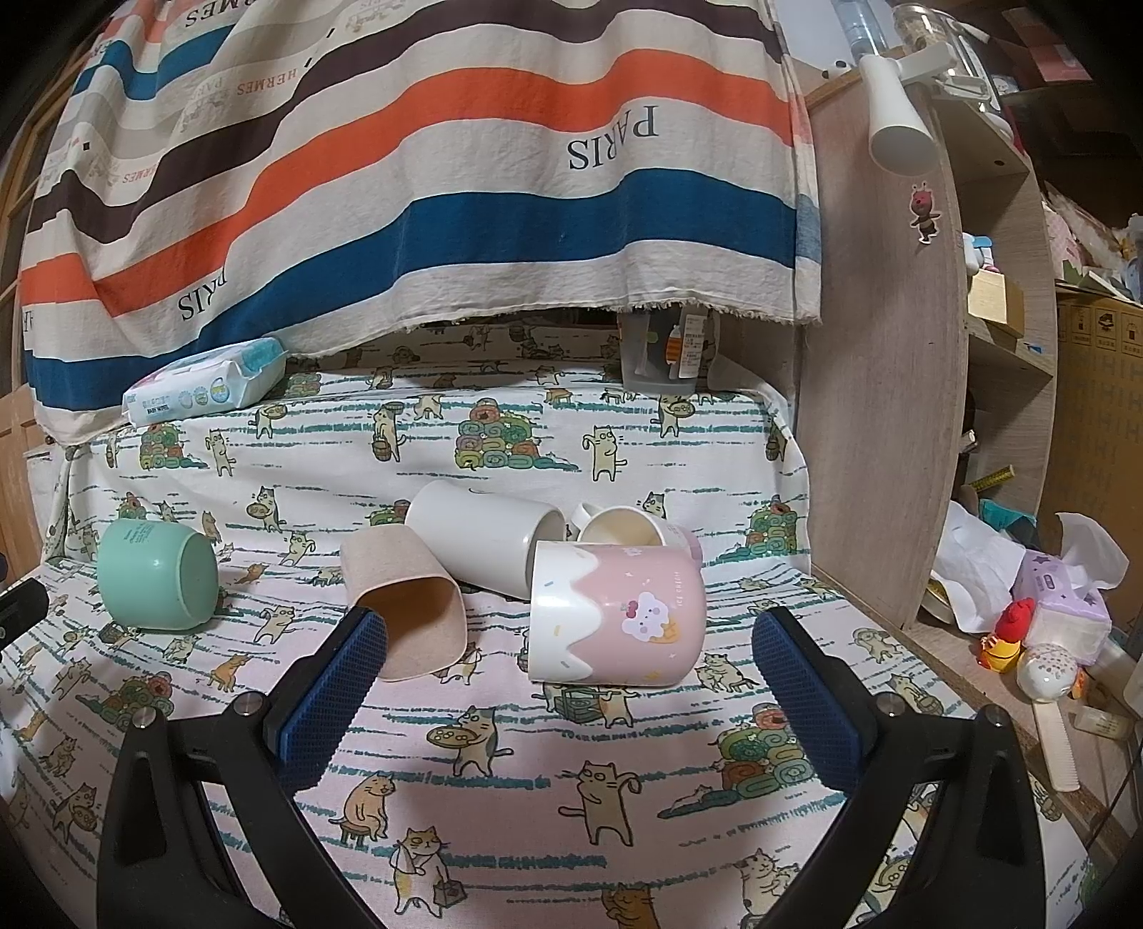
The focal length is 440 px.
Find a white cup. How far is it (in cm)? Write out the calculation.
Position in the image: (482, 537)
Endpoints: (468, 583), (494, 494)
Apparent size = √((494 − 468)² + (583 − 494)²) = 93 px
Physical size ≈ 7.3 cm
Distance from the camera = focal length × physical size ÷ apparent size = 440 × 7.3 ÷ 93 = 34.5 cm
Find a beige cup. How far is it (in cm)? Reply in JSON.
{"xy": [391, 572], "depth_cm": 23.2}
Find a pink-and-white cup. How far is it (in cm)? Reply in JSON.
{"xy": [616, 614], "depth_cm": 21.0}
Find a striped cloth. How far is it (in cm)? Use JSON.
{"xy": [327, 176], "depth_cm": 31.4}
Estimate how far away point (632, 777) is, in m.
0.18
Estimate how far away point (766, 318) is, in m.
0.34
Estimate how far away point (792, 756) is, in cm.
17.8
